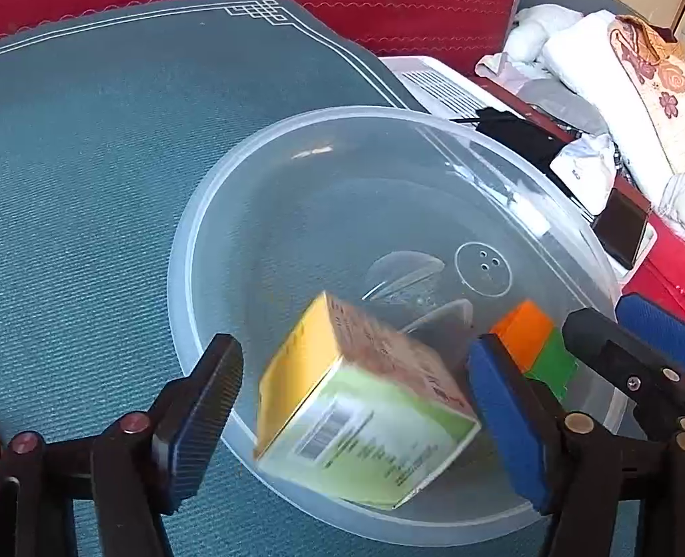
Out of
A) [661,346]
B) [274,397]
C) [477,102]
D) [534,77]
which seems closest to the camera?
[274,397]

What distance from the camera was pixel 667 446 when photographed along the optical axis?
0.067 metres

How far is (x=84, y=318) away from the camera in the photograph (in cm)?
16.0

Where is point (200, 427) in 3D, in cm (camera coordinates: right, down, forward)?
(-3.1, 3.3, 8.3)

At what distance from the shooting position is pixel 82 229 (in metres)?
0.183

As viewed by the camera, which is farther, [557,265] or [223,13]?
[223,13]

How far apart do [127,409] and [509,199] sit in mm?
234

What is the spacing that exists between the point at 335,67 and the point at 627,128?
88.9 cm

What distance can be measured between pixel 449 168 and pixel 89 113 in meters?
0.253

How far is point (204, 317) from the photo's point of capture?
143 millimetres

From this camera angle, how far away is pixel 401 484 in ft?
0.367

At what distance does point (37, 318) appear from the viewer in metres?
0.152

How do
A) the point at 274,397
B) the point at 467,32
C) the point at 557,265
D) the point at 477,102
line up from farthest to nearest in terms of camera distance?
the point at 467,32
the point at 477,102
the point at 557,265
the point at 274,397

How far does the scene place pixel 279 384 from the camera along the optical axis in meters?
0.117

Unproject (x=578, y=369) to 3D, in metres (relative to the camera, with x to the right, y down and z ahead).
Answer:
(0.118, 0.049, 0.180)

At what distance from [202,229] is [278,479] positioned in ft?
0.328

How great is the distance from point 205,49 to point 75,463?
0.355 m

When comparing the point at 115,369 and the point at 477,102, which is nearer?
the point at 115,369

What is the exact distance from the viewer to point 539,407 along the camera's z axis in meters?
0.080

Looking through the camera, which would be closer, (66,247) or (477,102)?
(66,247)

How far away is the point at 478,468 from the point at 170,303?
139 mm

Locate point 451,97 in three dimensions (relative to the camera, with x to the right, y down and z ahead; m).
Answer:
(0.175, -0.287, 0.591)

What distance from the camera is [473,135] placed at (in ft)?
0.753
